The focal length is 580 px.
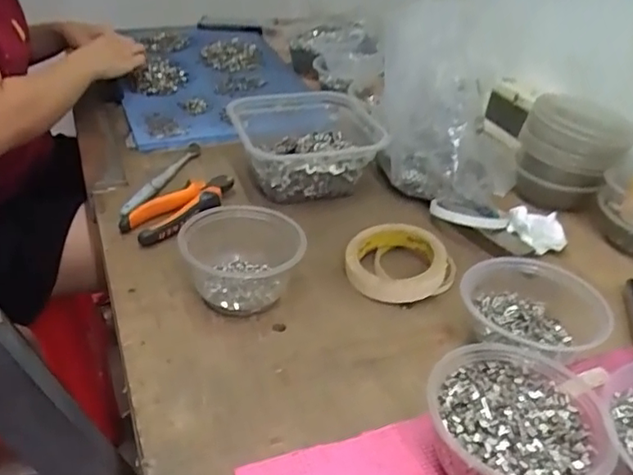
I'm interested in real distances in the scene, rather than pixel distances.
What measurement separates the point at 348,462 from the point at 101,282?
2.153 ft

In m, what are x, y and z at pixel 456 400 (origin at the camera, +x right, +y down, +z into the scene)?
(0.095, 0.110, 0.404)

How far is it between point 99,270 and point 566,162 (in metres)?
0.699

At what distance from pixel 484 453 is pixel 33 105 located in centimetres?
66.3

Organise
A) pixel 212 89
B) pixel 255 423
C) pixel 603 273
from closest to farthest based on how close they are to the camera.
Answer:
1. pixel 255 423
2. pixel 603 273
3. pixel 212 89

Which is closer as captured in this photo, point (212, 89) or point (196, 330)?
point (196, 330)

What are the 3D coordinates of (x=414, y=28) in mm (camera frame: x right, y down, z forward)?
(114, -243, 688)

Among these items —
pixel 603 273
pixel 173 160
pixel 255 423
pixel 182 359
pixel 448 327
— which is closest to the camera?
pixel 255 423

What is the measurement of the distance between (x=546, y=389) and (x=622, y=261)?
12.90 inches

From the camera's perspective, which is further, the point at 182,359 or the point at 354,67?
the point at 354,67

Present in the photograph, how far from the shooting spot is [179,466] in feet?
1.359

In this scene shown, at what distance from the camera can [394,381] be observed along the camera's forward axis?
0.493 metres

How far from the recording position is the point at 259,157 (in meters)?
0.656

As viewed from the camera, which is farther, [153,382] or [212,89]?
[212,89]

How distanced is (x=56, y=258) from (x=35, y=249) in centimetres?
3.4

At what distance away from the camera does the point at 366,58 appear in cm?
96.6

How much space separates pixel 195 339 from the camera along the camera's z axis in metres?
0.514

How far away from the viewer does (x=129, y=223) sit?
63.9cm

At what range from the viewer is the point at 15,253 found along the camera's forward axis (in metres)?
0.875

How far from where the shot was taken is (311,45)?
1043 millimetres

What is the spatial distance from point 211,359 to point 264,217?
0.153 meters

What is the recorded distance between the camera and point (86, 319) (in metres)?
1.444

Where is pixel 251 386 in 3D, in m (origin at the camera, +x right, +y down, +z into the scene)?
(-0.053, 0.122, 0.474)
